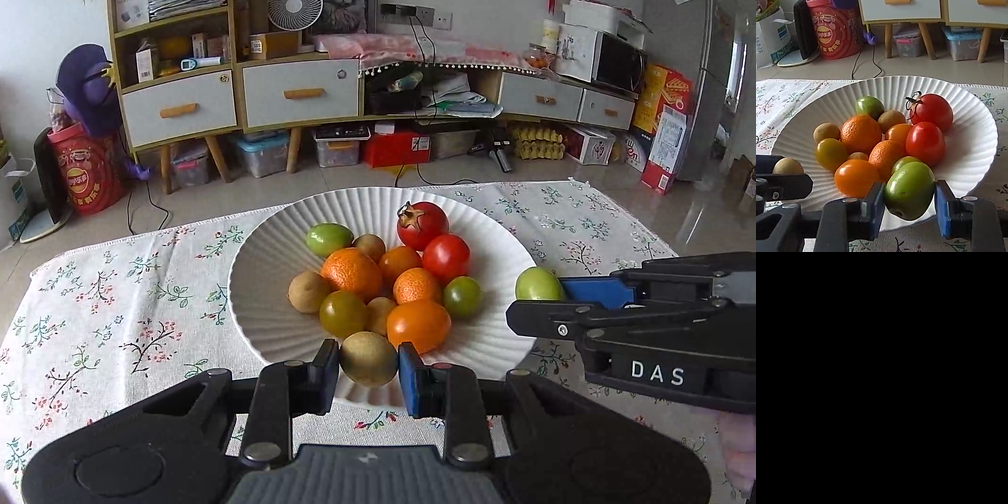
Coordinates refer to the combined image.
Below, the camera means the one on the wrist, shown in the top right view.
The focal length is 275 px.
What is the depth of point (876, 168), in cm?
21.1
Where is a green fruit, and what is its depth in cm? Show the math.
Location: (909, 190)
Opposite edges: (896, 216), (923, 163)
Size in the image = √((923 − 896)² + (216 − 163)²) = 59 px
Real size ≈ 3.0 cm
Distance from the camera = focal length × real size ÷ size in the image = 275 × 3.0 ÷ 59 = 14.0 cm
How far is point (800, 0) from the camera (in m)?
1.234
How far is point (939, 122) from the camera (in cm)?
24.3
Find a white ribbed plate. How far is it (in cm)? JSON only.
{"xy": [977, 132], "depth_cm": 23.9}
